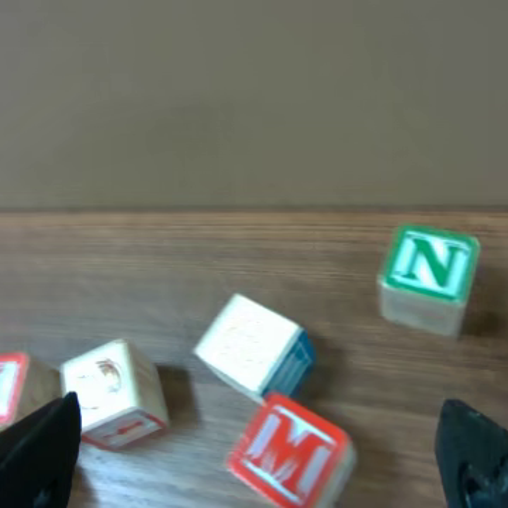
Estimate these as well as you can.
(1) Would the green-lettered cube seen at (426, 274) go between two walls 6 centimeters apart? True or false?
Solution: True
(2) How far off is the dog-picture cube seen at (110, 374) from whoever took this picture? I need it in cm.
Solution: 17.9 centimeters
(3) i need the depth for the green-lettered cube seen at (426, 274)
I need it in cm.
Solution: 16.7 centimeters
